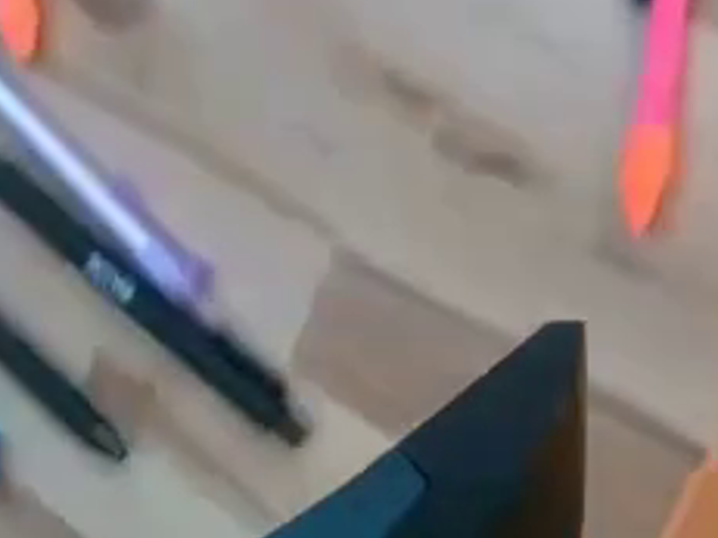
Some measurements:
Which one is farther, camera-wise: the spot at pixel (x=439, y=231) or the spot at pixel (x=694, y=116)?
(A) the spot at pixel (x=439, y=231)
(B) the spot at pixel (x=694, y=116)
=> A
Which has the lower depth value, the spot at pixel (x=644, y=169) or the spot at pixel (x=228, y=191)?
(A) the spot at pixel (x=644, y=169)
(B) the spot at pixel (x=228, y=191)
=> A
Find the difference in distance from the camera, the spot at pixel (x=368, y=125) versus the spot at pixel (x=651, y=160).
(A) 1.9in
(B) 3.4in
=> A
What's the range from the camera to the spot at pixel (x=526, y=141)?
(A) 4.8in
(B) 9.7in
=> B
Taking depth into account, what's the distance between the spot at pixel (x=368, y=125) and the spot at pixel (x=439, y=231)?
(A) 2.9in
(B) 0.6in
(C) 1.4in
(D) 0.3in
=> C
Now find how far the spot at pixel (x=644, y=169) is from the spot at pixel (x=526, y=141).
(A) 2.5in
(B) 1.3in
=> B
How far is the spot at pixel (x=651, y=160) away from the spot at pixel (x=228, y=191)?
(A) 9.5in
(B) 1.4in
(C) 2.7in
(D) 5.0in
=> D
